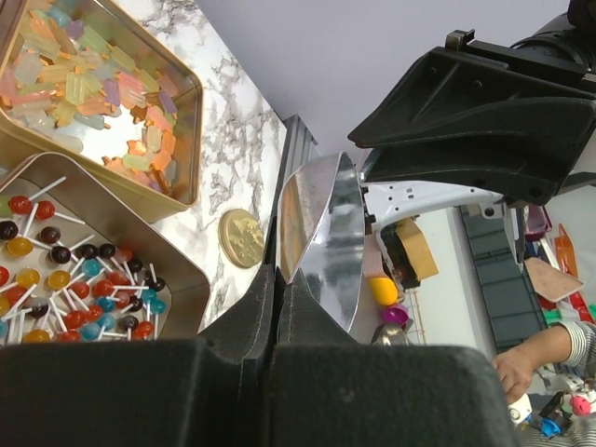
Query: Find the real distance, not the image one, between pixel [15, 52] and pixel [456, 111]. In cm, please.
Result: 33.5 cm
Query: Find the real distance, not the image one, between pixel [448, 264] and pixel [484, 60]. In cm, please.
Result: 219.2 cm
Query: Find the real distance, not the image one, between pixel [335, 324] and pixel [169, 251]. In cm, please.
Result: 27.6 cm
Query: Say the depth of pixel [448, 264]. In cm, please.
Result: 222.0 cm
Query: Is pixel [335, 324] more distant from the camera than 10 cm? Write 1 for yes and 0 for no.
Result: 0
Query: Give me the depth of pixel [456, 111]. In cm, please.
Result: 20.5 cm
